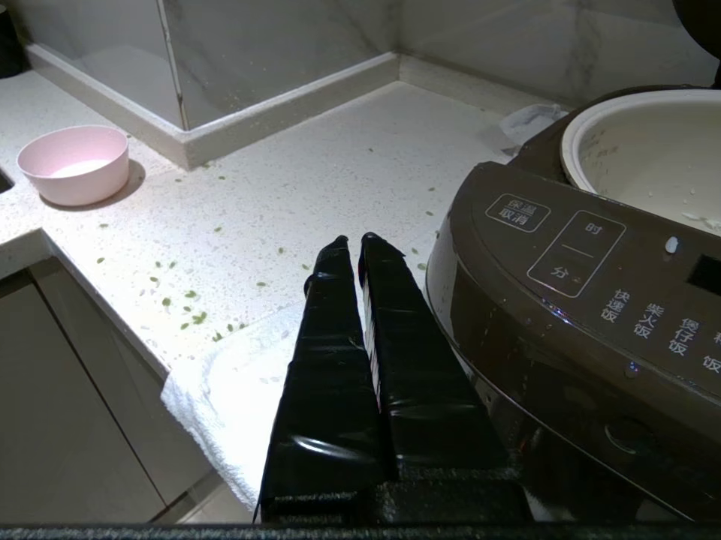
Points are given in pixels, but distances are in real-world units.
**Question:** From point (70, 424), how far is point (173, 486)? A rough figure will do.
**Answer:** 36 centimetres.

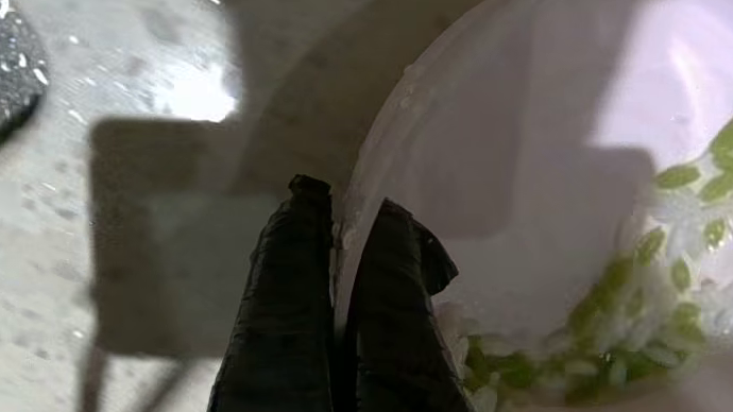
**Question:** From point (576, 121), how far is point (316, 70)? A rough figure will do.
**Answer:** 6 centimetres.

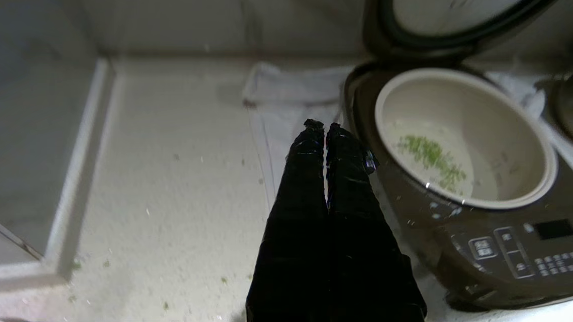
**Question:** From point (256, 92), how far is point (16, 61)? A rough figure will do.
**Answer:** 36 centimetres.

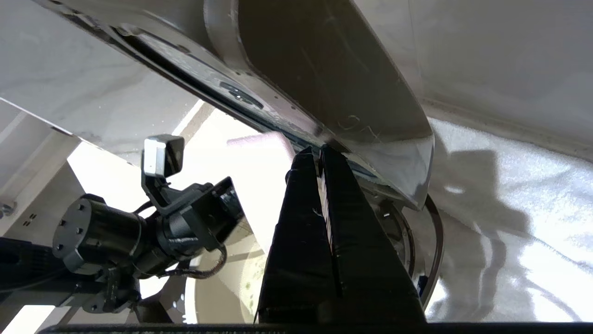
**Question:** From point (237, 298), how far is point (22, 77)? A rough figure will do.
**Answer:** 54 centimetres.

